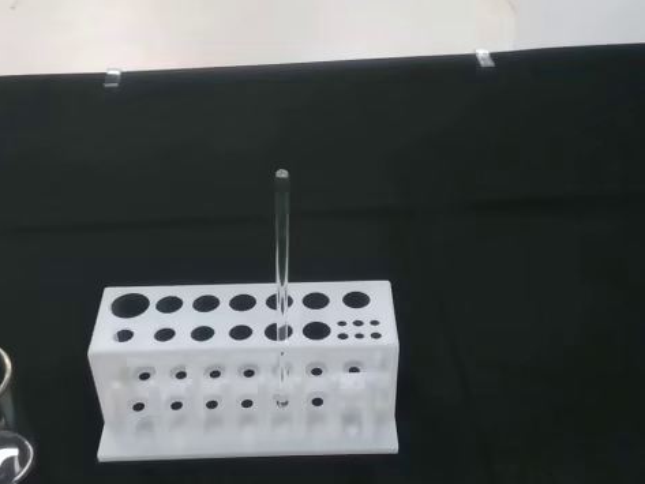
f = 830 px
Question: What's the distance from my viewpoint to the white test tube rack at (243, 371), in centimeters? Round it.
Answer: 64 cm or so.

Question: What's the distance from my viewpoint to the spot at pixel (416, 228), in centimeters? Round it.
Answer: 86 cm or so.

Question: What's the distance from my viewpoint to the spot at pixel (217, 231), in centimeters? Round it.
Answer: 86 cm or so.

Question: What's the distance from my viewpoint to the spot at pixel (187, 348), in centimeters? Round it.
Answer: 61 cm or so.

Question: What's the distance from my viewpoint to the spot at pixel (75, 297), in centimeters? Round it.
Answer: 78 cm or so.

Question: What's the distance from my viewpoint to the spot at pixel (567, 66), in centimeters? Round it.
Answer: 114 cm or so.

